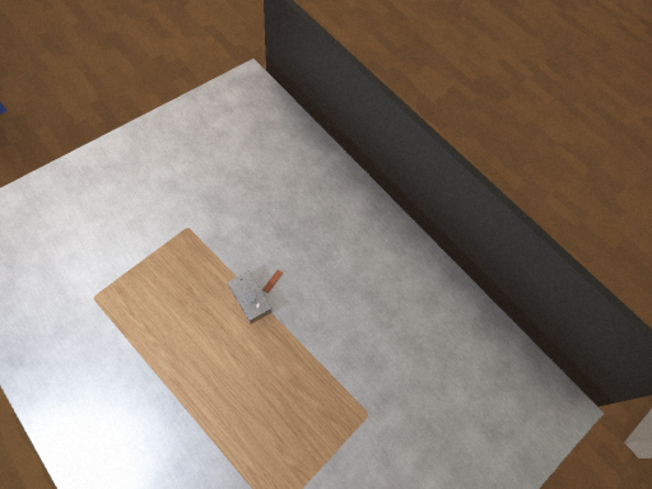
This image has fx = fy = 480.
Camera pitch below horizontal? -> 64°
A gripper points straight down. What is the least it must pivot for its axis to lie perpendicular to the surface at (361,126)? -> 90°
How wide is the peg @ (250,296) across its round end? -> 2.6 centimeters
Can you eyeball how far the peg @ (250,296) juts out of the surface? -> 1.0 centimeters
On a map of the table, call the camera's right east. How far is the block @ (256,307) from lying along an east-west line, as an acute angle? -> 58°
